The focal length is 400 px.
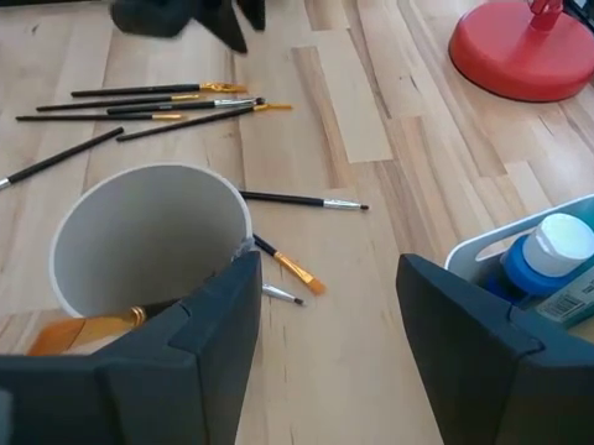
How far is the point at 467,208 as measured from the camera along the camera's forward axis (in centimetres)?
33.2

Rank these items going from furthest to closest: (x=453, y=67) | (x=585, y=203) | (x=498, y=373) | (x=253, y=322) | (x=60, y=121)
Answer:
1. (x=453, y=67)
2. (x=60, y=121)
3. (x=585, y=203)
4. (x=253, y=322)
5. (x=498, y=373)

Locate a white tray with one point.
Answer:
[486,254]

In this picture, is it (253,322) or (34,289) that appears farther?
(34,289)

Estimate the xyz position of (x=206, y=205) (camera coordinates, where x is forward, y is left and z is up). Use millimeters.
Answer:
(207, 47, 9)

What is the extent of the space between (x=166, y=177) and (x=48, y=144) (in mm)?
236

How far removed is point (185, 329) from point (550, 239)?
195 millimetres

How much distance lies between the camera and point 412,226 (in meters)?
0.32

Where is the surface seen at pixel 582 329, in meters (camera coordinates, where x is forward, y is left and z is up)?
(0.244, -0.175, -0.066)

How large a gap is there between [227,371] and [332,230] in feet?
0.82

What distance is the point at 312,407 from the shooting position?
0.25 m

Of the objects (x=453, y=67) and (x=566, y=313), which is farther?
(x=453, y=67)

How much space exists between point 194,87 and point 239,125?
0.229ft

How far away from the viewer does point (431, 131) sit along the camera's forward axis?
1.245ft

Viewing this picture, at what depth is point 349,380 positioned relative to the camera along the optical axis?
0.26m

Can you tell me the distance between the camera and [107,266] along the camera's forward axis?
0.21 metres

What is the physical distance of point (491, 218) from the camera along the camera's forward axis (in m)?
0.33

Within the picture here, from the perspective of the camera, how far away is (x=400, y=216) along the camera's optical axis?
32.6 centimetres
